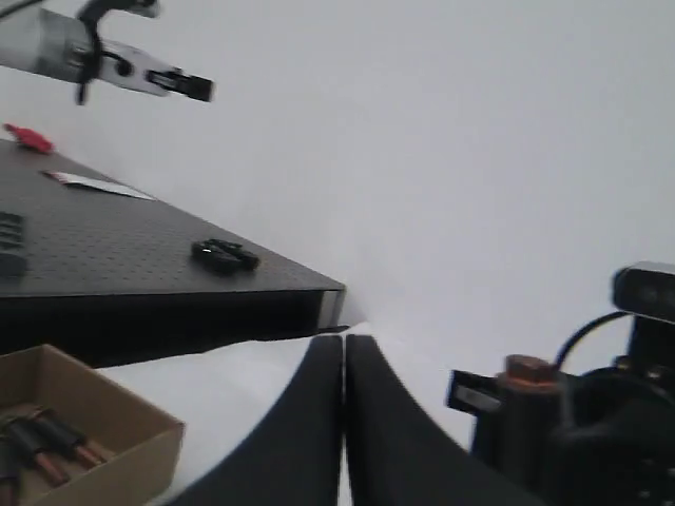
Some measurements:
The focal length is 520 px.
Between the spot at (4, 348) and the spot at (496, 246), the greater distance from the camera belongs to the spot at (496, 246).
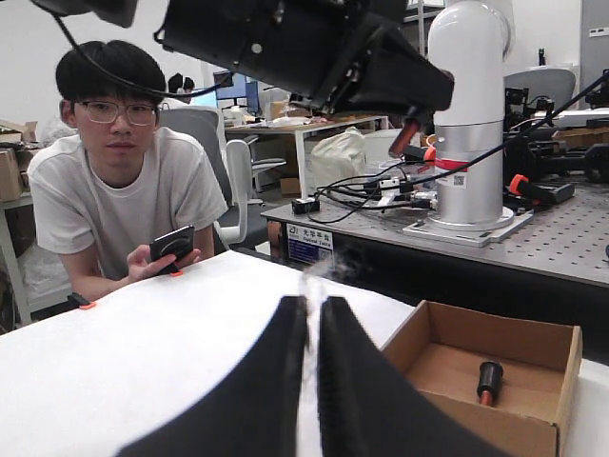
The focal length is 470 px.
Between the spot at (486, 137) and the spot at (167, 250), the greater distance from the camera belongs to the spot at (167, 250).
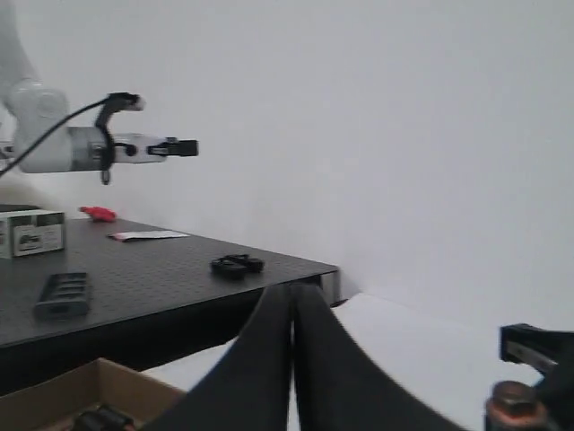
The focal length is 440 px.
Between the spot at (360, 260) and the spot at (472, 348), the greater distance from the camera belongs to the spot at (360, 260).
